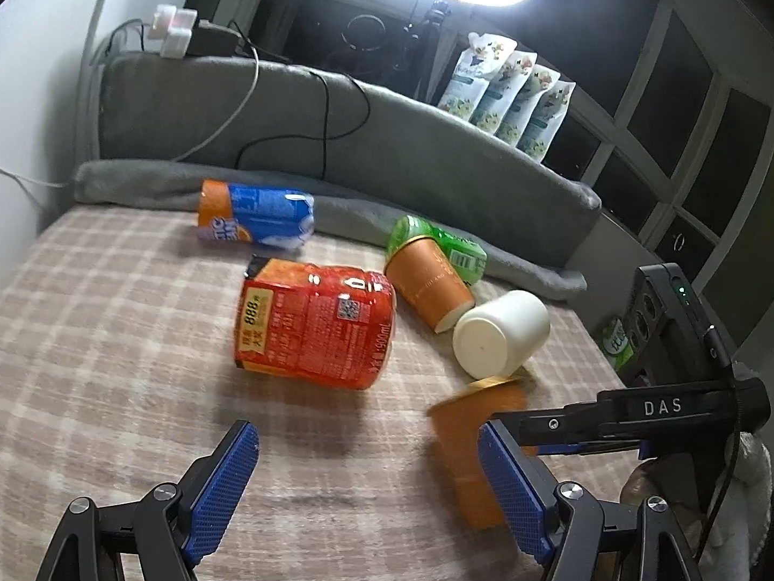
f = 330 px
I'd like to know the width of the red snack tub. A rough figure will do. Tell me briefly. Roughly 4 in.
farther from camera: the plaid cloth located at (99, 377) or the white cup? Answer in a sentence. The white cup is farther.
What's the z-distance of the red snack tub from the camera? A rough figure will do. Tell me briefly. 7 in from the camera.
